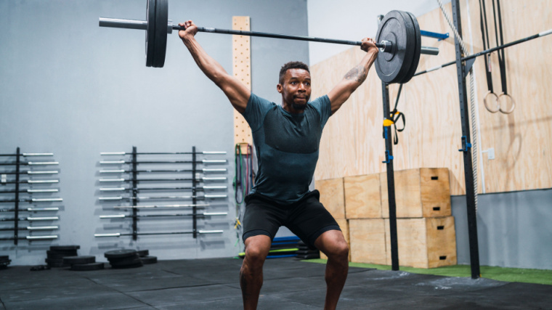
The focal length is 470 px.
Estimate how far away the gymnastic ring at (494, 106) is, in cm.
365.7
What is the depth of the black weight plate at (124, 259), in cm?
491.8
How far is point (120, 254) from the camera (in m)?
4.898
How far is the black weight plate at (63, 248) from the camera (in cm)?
521.5
